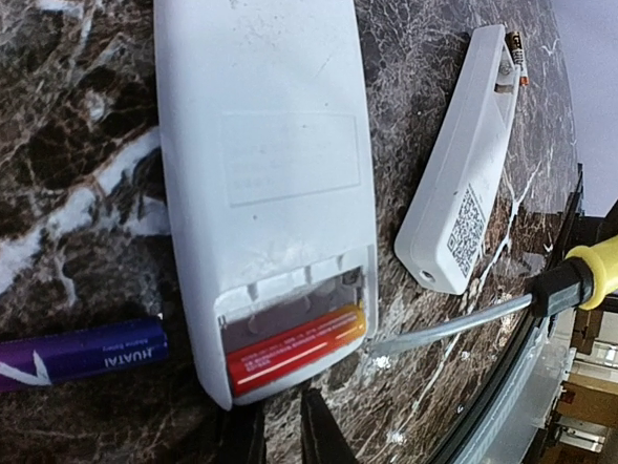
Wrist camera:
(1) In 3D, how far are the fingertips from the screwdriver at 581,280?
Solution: I'd put it at 9.0 centimetres.
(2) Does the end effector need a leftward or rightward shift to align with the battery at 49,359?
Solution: Left.
